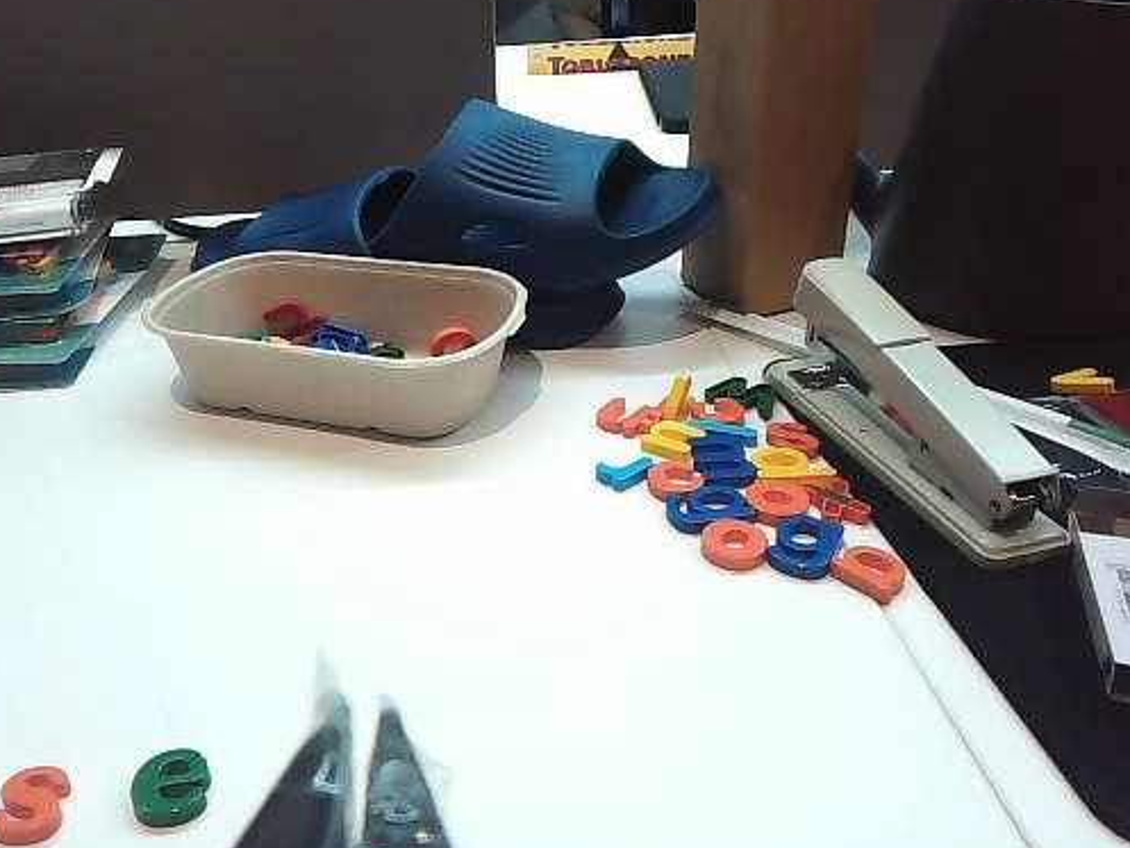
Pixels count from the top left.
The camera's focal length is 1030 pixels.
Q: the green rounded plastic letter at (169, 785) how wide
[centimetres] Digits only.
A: 2.2
